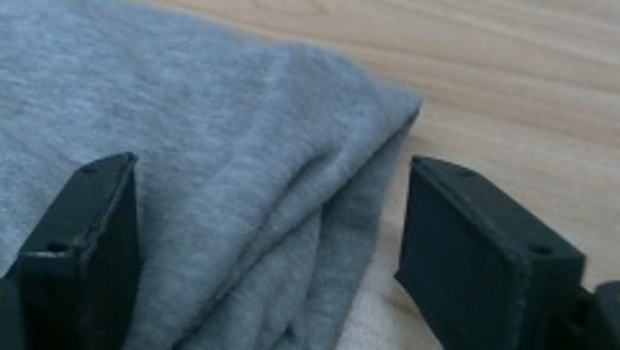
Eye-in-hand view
point (86,222) depth = 6.5 cm
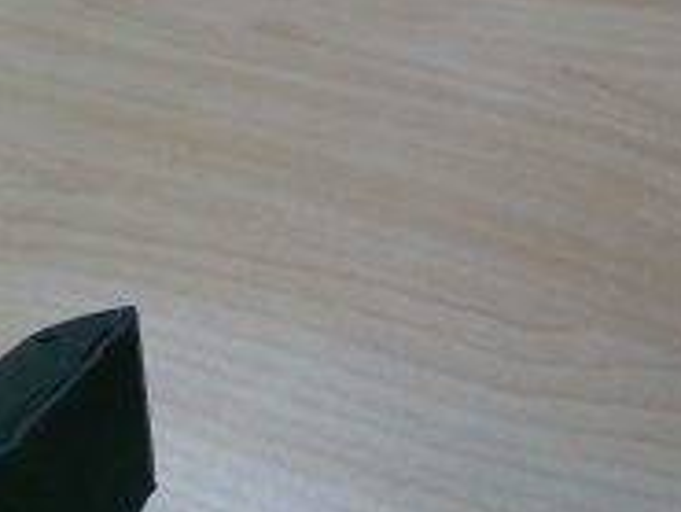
point (325,329) depth = 20.9 cm
